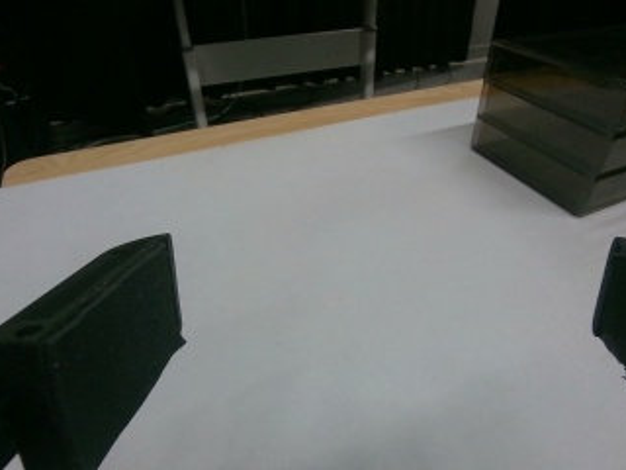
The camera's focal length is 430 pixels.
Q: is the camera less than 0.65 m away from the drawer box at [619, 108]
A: Yep.
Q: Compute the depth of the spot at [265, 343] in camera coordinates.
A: Maybe 0.237 m.
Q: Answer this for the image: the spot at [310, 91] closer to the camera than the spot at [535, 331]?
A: Nope.
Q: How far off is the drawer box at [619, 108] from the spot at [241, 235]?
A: Estimated: 0.275 m.
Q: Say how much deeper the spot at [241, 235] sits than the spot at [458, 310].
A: Estimated 0.066 m.
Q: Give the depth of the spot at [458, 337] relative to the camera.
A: Estimated at 0.233 m.
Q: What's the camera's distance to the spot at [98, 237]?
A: The spot at [98, 237] sits about 0.320 m away.
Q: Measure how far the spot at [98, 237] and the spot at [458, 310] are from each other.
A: I'd say 0.256 m.
